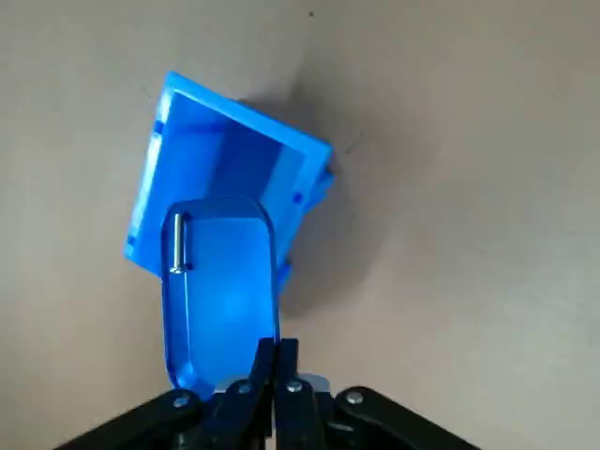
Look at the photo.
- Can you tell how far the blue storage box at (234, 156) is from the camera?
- around 303 millimeters
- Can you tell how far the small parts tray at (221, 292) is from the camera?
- around 169 millimeters
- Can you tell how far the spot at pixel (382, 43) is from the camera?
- around 249 millimeters
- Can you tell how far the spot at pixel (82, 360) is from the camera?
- around 452 millimeters
